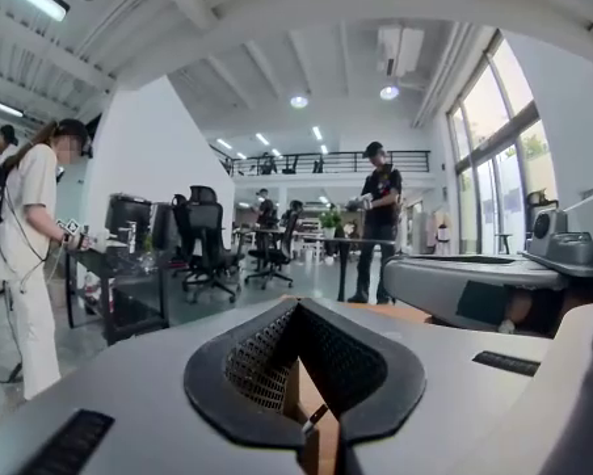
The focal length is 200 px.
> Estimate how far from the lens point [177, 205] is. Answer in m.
2.195 metres
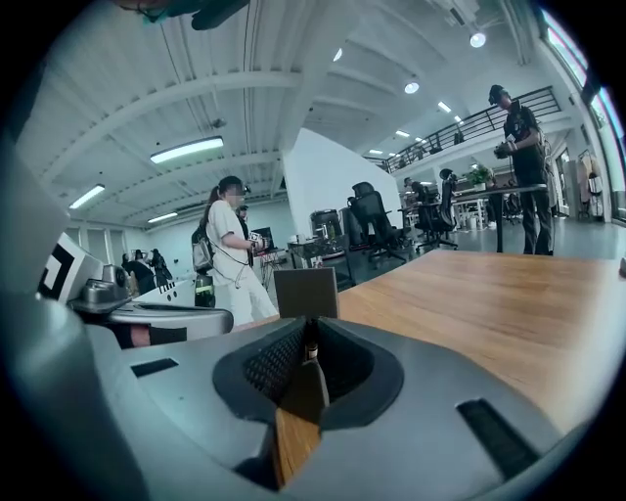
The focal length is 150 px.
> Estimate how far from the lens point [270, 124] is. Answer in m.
2.022 metres
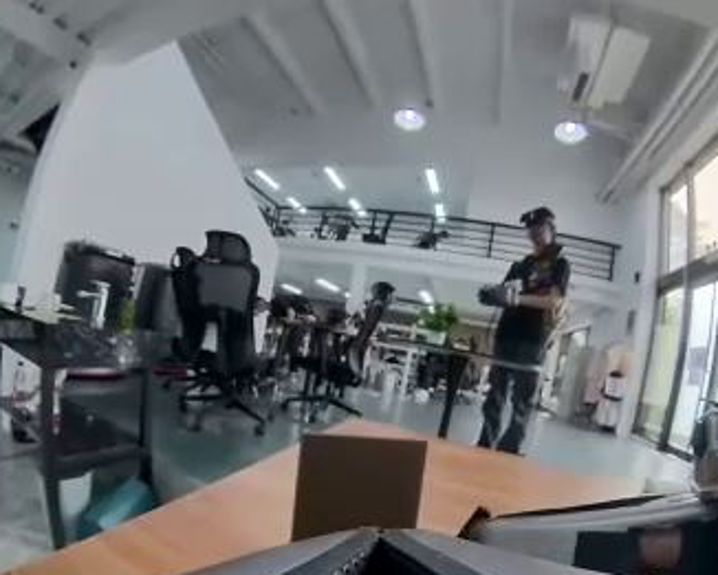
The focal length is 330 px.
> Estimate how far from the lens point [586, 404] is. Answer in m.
4.838 metres
